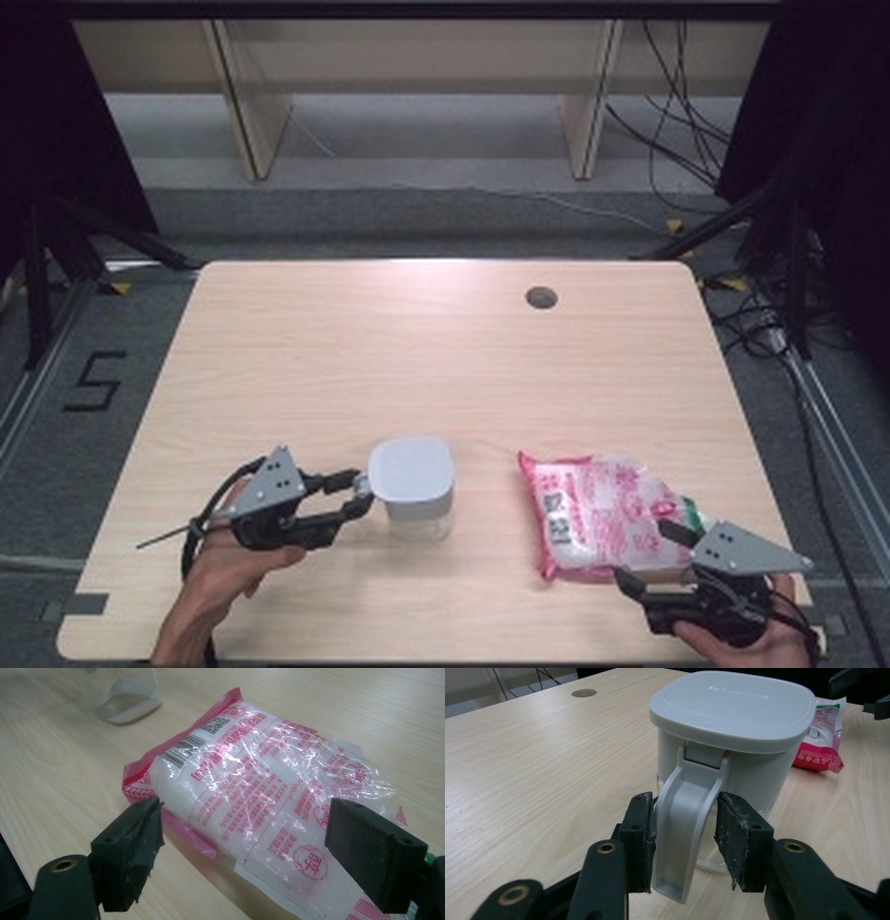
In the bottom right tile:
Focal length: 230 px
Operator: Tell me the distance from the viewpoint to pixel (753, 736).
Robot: 0.084 m
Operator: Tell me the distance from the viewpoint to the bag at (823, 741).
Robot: 0.236 m
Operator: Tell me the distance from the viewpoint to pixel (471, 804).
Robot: 0.213 m
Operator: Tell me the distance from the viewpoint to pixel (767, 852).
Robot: 0.072 m
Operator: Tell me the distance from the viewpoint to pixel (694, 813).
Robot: 0.092 m
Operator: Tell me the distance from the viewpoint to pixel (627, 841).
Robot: 0.073 m
